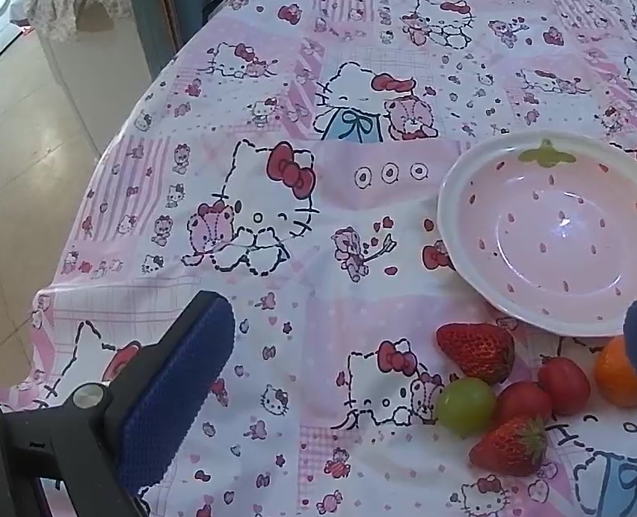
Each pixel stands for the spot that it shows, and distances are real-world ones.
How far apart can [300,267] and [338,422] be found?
103 mm

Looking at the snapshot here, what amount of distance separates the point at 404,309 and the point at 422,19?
0.406m

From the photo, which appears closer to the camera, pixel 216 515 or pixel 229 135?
pixel 216 515

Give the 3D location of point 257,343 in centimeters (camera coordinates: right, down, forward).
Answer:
(-3.9, 5.3, 28.3)

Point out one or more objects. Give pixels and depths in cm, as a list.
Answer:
- orange (617, 374): 21.6 cm
- bed (500, 45): 45.9 cm
- green grape (464, 406): 22.9 cm

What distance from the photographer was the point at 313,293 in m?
0.296

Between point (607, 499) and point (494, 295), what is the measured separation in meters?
0.146

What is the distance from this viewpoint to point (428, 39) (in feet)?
1.559

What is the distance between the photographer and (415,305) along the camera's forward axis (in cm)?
28.3

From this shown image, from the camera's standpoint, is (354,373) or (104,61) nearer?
(354,373)

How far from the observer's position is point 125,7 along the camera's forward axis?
0.654 meters

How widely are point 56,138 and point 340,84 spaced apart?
1.418 metres

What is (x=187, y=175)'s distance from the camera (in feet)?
1.206

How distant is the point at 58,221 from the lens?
3.952 ft

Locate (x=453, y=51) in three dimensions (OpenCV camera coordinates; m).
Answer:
(0.146, -0.230, 0.460)

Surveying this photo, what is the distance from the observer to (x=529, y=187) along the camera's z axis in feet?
1.144

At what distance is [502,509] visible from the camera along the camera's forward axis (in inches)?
7.71

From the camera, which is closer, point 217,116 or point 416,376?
point 416,376
